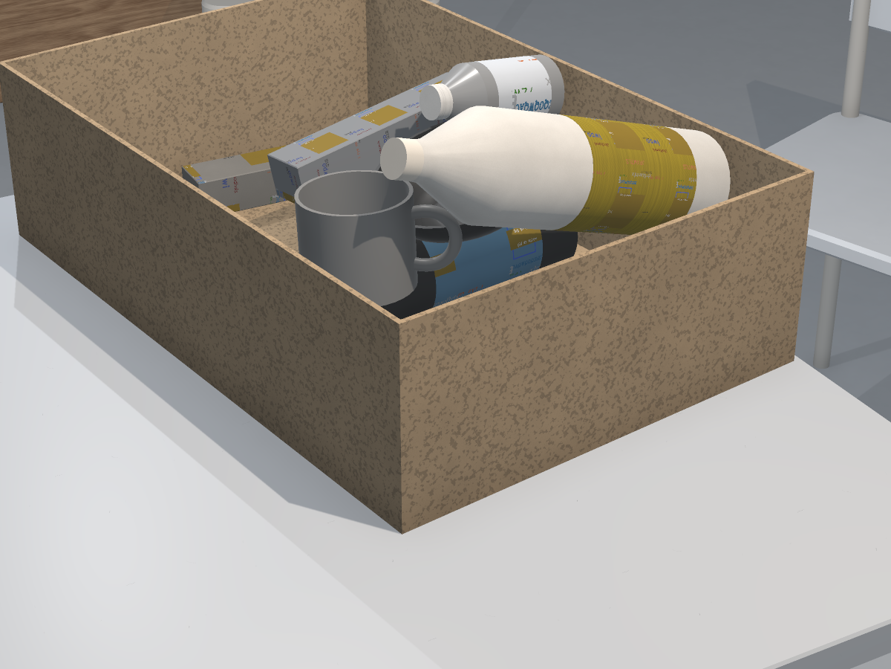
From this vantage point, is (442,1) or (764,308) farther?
(442,1)

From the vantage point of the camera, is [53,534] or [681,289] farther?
[681,289]

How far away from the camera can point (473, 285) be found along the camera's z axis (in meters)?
1.565

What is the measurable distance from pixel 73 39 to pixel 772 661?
331.3 cm

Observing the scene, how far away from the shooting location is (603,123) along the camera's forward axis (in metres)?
1.424

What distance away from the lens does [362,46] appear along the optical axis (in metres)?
1.888

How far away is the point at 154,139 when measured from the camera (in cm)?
177.6

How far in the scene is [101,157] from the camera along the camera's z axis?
5.027 feet

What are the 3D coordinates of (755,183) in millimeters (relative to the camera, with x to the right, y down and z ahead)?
(249, -121, 1496)

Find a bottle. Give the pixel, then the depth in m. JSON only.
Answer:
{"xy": [560, 171], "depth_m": 1.363}

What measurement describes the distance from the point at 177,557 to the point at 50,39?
308.5 centimetres

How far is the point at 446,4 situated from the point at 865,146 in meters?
2.107

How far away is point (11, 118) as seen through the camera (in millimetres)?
1661

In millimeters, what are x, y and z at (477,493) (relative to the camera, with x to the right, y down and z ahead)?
(23, 115, 1349)

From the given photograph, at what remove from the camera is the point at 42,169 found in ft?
5.377

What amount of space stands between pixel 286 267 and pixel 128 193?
9.29 inches

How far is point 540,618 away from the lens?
4.050ft

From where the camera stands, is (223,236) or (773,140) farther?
(773,140)
